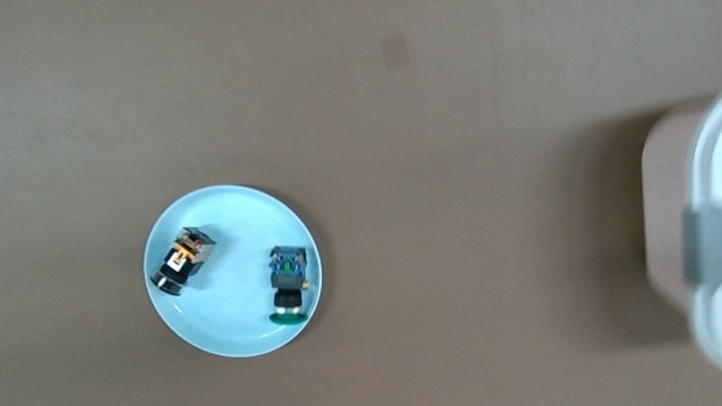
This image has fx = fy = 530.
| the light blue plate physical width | 7.2 inches |
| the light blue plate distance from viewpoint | 22.4 inches |
